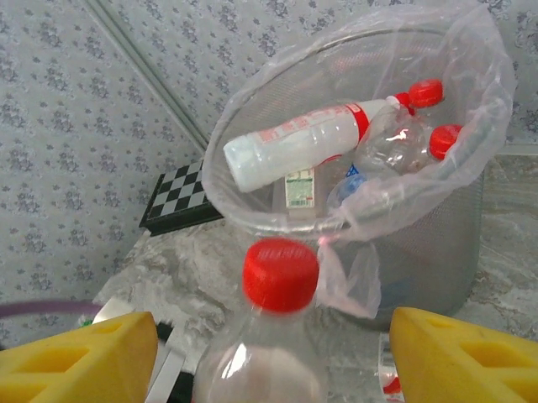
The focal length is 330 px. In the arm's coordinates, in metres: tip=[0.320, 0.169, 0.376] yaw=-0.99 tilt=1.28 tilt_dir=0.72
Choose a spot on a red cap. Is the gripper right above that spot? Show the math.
Red cap: at (281, 269)
Going straight down, the gripper lands: below the image
Offset right in the image ≈ -0.003 m
Offset up in the image ≈ 0.028 m
Image right, in the arm's axes = (cos(yaw), sin(yaw)) = (cos(-0.99), sin(-0.99)) = (0.549, -0.836)
Image up, in the arm's axes = (-sin(yaw), cos(yaw)) = (0.836, 0.549)
Move = offset right × image right + offset up × image up = -0.003 × (0.549, -0.836) + 0.028 × (0.836, 0.549) = (0.022, 0.018) m
Target = tip + move = (0.320, 0.169) + (0.022, 0.018) = (0.342, 0.187) m
Length of the move = √(0.022² + 0.018²) = 0.028 m
Lined up (within 0.02 m)? 0.028 ≥ 0.02, so no
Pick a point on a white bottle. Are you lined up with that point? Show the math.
White bottle: at (261, 157)
Going straight down, the gripper lands: below the image
Offset right in the image ≈ -0.048 m
Offset up in the image ≈ 0.211 m
Image right, in the arm's axes = (cos(yaw), sin(yaw)) = (cos(-0.99), sin(-0.99)) = (0.549, -0.836)
Image up, in the arm's axes = (-sin(yaw), cos(yaw)) = (0.836, 0.549)
Move = offset right × image right + offset up × image up = -0.048 × (0.549, -0.836) + 0.211 × (0.836, 0.549) = (0.150, 0.156) m
Target = tip + move = (0.320, 0.169) + (0.150, 0.156) = (0.470, 0.325) m
Length of the move = √(0.150² + 0.156²) = 0.216 m
Lined up (within 0.02 m)? 0.216 ≥ 0.02, so no
